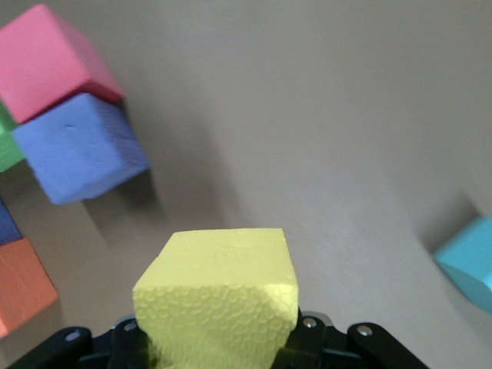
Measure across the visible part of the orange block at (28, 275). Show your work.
Physical size ≈ 6.9 cm
Endpoints: (28, 240), (28, 319)
Size in the image = 319 - 240 = 79 px
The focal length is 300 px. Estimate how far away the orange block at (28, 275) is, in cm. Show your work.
Distance = focal length × physical size / size in the image = 300 × 6.9 / 79 = 26.2 cm
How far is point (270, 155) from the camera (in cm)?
26.4
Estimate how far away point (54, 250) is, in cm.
26.9
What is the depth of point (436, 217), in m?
0.269
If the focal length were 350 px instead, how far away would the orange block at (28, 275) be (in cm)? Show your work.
Distance = focal length × physical size / size in the image = 350 × 6.9 / 79 = 30.6 cm
